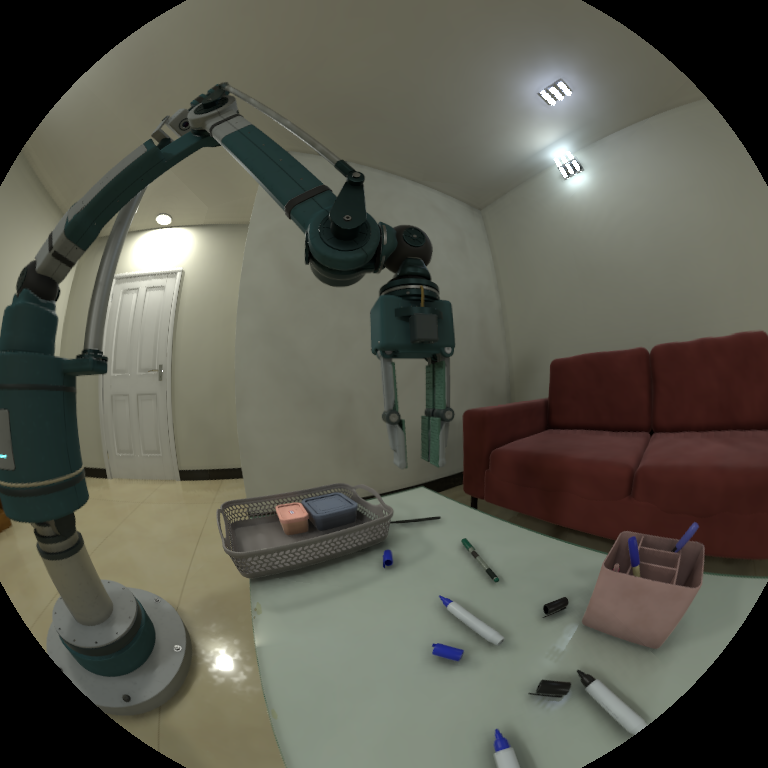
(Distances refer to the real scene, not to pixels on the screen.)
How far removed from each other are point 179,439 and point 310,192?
2.446 m

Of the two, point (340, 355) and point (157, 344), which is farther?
point (157, 344)

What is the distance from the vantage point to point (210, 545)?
36.19 inches

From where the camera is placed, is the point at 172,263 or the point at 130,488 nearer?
the point at 130,488

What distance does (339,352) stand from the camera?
4.800ft

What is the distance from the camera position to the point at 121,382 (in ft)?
5.088

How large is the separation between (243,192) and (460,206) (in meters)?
2.074

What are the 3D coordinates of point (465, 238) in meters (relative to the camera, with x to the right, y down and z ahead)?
(0.744, -1.328, 2.040)

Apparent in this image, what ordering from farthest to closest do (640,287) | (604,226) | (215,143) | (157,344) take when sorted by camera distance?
(157,344) > (604,226) > (640,287) > (215,143)

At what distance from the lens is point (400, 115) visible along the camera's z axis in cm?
110.0

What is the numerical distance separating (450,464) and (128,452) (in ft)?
9.521

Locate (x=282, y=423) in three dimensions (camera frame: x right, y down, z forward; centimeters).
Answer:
(-53.7, 20.9, 129.5)

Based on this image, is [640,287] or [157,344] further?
[157,344]

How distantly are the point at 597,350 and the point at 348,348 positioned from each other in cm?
171.1

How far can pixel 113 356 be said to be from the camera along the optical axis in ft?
4.968

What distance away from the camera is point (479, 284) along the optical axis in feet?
6.742

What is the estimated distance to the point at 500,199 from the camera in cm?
195.6

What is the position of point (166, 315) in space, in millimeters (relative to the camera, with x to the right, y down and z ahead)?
(-2057, -648, 1796)

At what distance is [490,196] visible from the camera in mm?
1962

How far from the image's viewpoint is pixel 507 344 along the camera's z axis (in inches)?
84.65

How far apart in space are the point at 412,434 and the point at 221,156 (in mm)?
2587

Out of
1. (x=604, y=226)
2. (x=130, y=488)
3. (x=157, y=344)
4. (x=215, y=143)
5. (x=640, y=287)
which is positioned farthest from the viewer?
(x=157, y=344)

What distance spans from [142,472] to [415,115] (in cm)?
369.0
